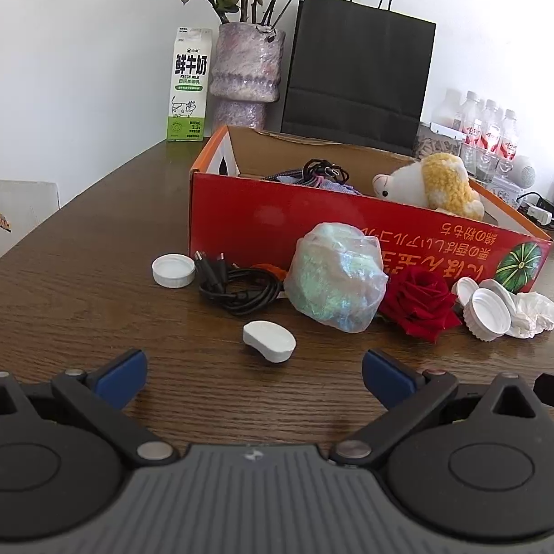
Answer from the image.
Which way, up or down in the image, would the red cardboard box @ (303, 219) have to slide to end up at the milk carton @ (189, 85)?
[A] down
[B] up
-> B
which way does the red cardboard box @ (303, 219) need to move to get to the white lid @ (173, 270)? left or right?
[A] left
[B] right
-> A
To drag the white lid @ (173, 270) across to the milk carton @ (189, 85), does it go up or down in the image?
[A] up
[B] down
-> A
is the black paper bag @ (358, 74) closer to the camera than the shiny plastic bag @ (337, 282) or farther? choose one please
[A] closer
[B] farther
-> B
quick depth q: does the white lid @ (173, 270) need to go farther from the cam or closer to the cam to get to the milk carton @ (189, 85)?
[A] farther
[B] closer
-> A
Is a gripper opening of 1 centimetre too small to fit around the white lid @ (173, 270)?
[A] Yes
[B] No
-> A
For the milk carton @ (189, 85) to end up at the red cardboard box @ (303, 219), does it shift right or left?
[A] left
[B] right
-> B
To get the milk carton @ (189, 85) over to the black paper bag @ (358, 74), would it have to go right or left in the image?
[A] right
[B] left
-> A
